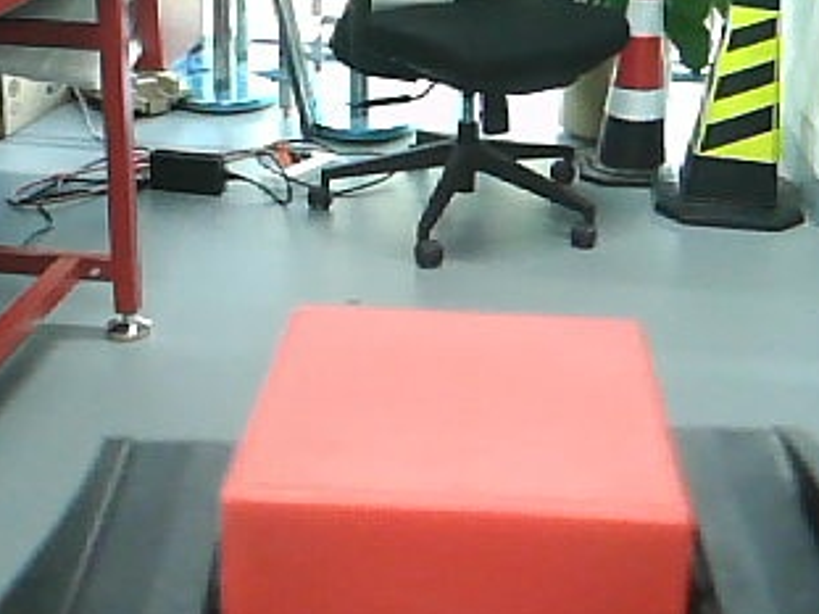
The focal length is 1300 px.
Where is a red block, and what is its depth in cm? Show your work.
Pixel: (456, 530)
Edge pixels: (222, 574), (688, 574)
Apparent span = 688 - 222 = 466 px
Physical span ≈ 3.1 cm
Depth = focal length × physical span / apparent span = 1300 × 3.1 / 466 = 8.6 cm
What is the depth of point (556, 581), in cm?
8.6
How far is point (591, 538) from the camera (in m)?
0.09
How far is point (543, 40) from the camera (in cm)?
253.2
